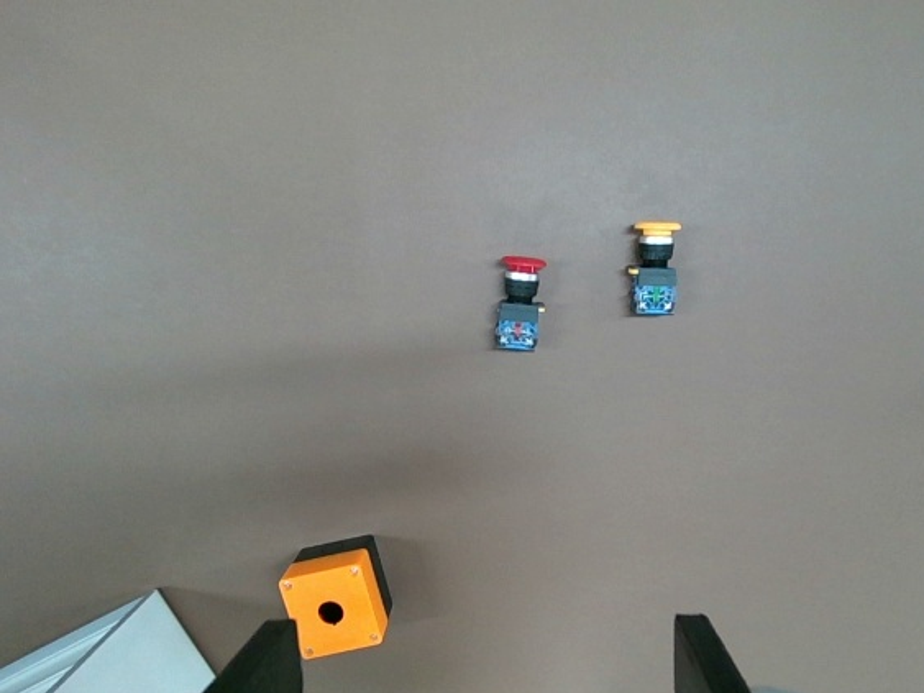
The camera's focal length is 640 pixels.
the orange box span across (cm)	8.7
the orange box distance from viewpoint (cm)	53.6
